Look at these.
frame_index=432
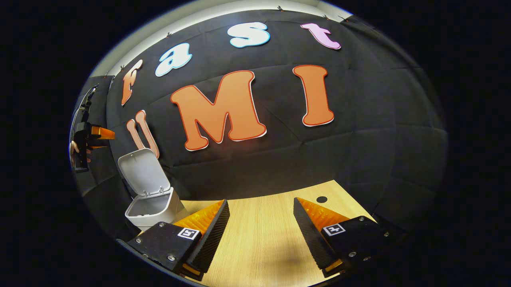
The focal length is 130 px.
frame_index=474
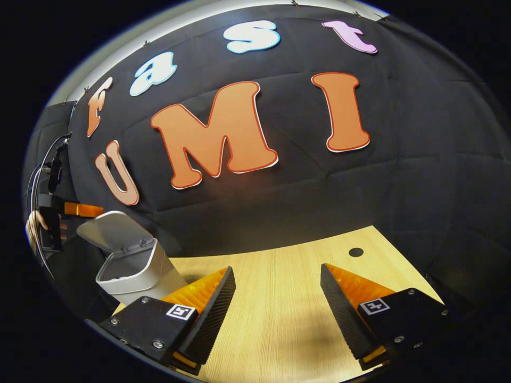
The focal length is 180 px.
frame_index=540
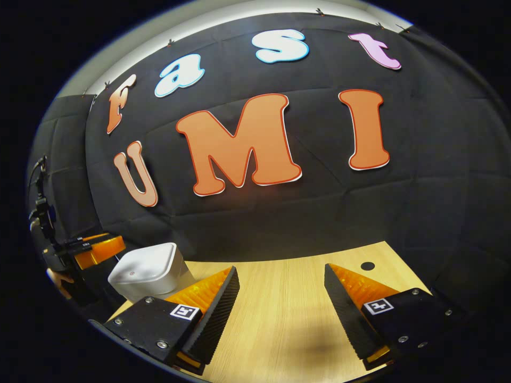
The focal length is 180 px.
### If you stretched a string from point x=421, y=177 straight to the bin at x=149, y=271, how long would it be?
37.4 in

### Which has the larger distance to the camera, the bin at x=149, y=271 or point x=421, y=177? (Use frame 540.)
point x=421, y=177

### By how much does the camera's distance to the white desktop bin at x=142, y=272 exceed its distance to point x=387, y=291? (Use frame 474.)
7.9 in

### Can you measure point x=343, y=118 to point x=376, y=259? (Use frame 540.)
23.8 in

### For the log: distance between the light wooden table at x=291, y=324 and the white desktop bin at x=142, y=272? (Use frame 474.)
15.6 in

